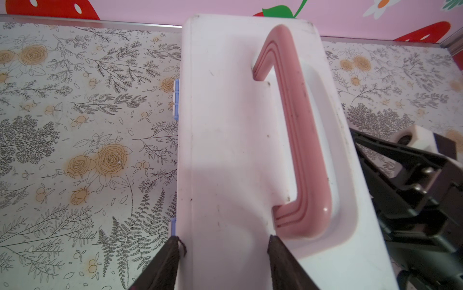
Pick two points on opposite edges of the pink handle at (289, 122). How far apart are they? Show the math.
Physical span ≈ 11.0 cm
Opposite edges: (276, 26), (306, 237)
Apparent span = √((306 − 276)² + (237 − 26)²) = 213 px
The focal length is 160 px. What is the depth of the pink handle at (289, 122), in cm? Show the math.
Distance from the camera = focal length × physical span / apparent span = 160 × 11.0 / 213 = 8.3 cm
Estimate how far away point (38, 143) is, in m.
0.23
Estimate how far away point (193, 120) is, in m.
0.11
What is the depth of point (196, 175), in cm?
9.9
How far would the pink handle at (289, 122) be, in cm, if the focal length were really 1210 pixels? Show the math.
Distance from the camera = focal length × physical span / apparent span = 1210 × 11.0 / 213 = 62.5 cm
